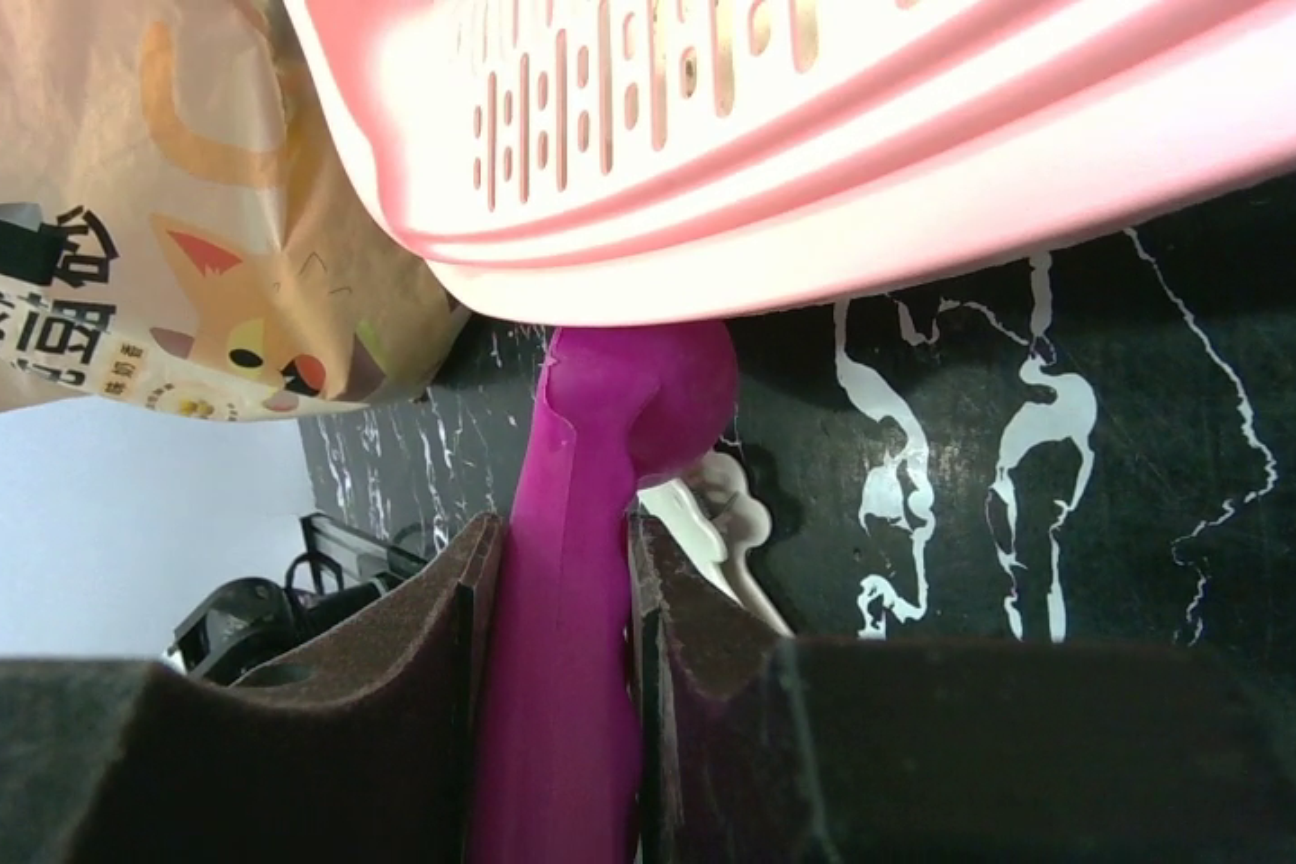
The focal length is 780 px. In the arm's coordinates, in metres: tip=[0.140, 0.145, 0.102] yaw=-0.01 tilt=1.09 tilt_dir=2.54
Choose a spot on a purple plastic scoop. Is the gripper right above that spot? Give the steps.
Purple plastic scoop: at (641, 382)
Going straight down, the gripper lands at: (884, 438)
Error right in the picture ~ -0.014 m
Error up in the picture ~ 0.022 m
Picture right, in the arm's axes = (cos(yaw), sin(yaw)) = (cos(-0.01), sin(-0.01)) = (1.000, -0.010)
Picture up, in the arm's axes = (-sin(yaw), cos(yaw)) = (0.010, 1.000)
Move = error right * picture right + error up * picture up = -0.014 * (1.000, -0.010) + 0.022 * (0.010, 1.000) = (-0.014, 0.022) m
New position = tip + move = (0.140, 0.145) + (-0.014, 0.022) = (0.126, 0.167) m
Distance to move = sqrt((-0.014)**2 + 0.022**2) = 0.026 m
Lined up (within 0.02 m)? 0.026 >= 0.02, so no
